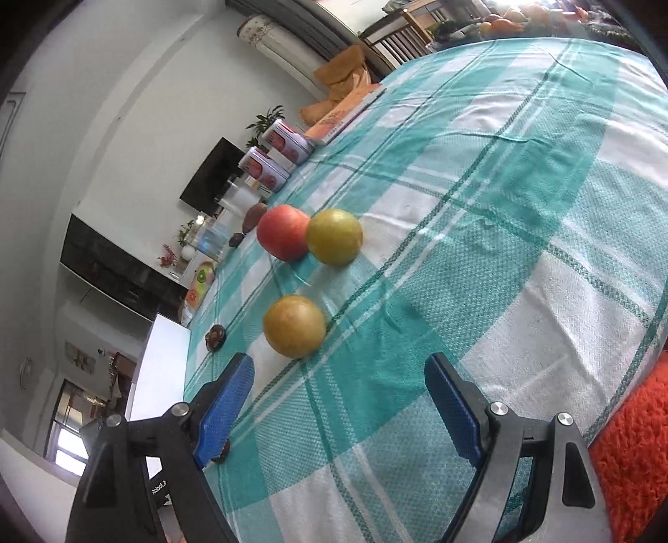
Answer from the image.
How much jaw opening does the small yellow fruit near (335,236) require? 4.9 centimetres
At what distance from the camera does the small yellow fruit near (335,236) appear? 20.8 centimetres
How far does the camera sit from the big red fruit near (282,229)? 26.5 centimetres
